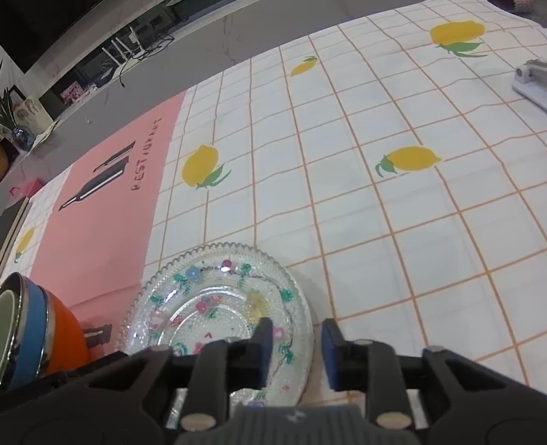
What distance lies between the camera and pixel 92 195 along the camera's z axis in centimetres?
45.5

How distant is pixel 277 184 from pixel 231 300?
116mm

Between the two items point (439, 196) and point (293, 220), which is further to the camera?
point (293, 220)

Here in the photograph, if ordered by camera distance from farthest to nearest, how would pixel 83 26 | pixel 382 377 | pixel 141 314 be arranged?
pixel 83 26, pixel 141 314, pixel 382 377

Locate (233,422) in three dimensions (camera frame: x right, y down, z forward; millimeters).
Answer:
(-8, 36, 53)

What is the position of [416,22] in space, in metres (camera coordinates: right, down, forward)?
(0.194, -0.288, 0.379)

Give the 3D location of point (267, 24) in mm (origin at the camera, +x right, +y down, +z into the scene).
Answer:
(-41, -876, 1292)

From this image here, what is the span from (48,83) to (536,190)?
7.425 feet

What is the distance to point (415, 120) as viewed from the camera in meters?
0.267

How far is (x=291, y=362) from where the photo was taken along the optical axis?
6.47 inches

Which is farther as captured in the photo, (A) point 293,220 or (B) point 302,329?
(A) point 293,220

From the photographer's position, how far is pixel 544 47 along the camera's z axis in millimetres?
256

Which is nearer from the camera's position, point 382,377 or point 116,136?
point 382,377

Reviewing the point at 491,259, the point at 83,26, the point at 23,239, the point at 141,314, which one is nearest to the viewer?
the point at 491,259

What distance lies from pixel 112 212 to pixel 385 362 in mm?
398

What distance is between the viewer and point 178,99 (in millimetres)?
520

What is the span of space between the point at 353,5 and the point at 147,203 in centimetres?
136.3

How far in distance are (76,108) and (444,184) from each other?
1883 mm

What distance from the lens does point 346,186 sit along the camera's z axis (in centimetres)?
25.5

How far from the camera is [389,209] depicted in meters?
0.226

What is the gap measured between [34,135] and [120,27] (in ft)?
2.929

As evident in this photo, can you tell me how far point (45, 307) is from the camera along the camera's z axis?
217mm

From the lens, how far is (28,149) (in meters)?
1.664
